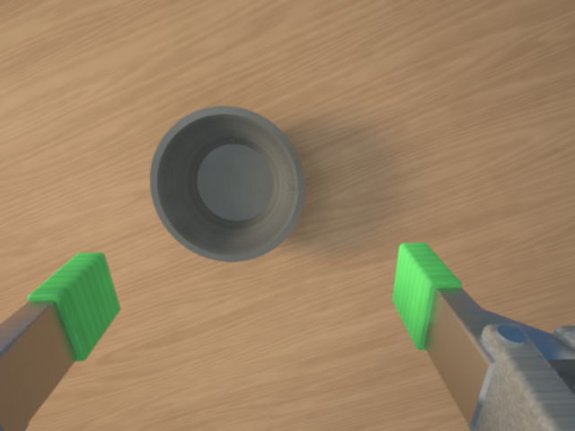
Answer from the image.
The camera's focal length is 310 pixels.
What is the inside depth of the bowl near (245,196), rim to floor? 3cm
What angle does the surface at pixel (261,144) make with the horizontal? 55 degrees
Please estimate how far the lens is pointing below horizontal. 77 degrees
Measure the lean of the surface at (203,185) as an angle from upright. 90 degrees
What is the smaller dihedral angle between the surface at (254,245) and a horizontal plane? 54 degrees
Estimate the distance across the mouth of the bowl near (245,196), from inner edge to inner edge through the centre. 9cm
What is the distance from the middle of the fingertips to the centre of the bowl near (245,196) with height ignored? 4cm
